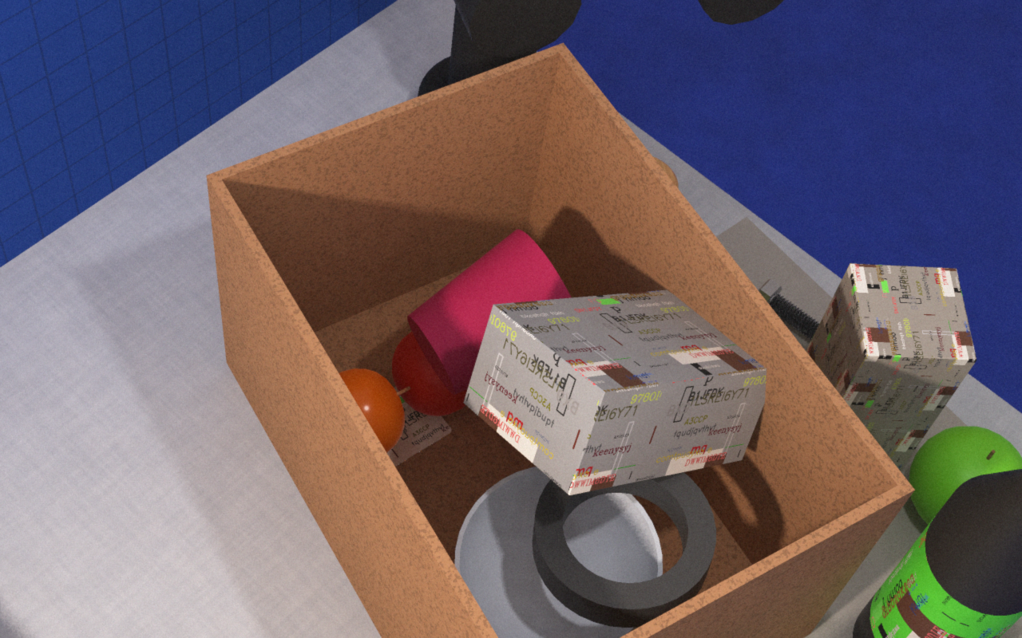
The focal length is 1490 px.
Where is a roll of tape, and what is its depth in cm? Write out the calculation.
Location: (622, 596)
Edges: (533, 556), (715, 546)
Size in pixels = √((715 - 533)² + (556 - 546)²) = 182 px
Physical size ≈ 10.9 cm
Distance from the camera = focal length · physical size / size in pixels = 1490 · 10.9 / 182 = 89.2 cm
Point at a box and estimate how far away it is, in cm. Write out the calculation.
Location: (895, 349)
Edges: (830, 302), (956, 389)
Size in pixels = √((956 - 830)² + (389 - 302)²) = 153 px
Physical size ≈ 9.8 cm
Distance from the camera = focal length · physical size / size in pixels = 1490 · 9.8 / 153 = 95.4 cm
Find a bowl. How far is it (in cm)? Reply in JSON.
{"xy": [513, 573], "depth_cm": 94.8}
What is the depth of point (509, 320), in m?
0.88
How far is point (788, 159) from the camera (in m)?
2.18
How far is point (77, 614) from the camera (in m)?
0.98
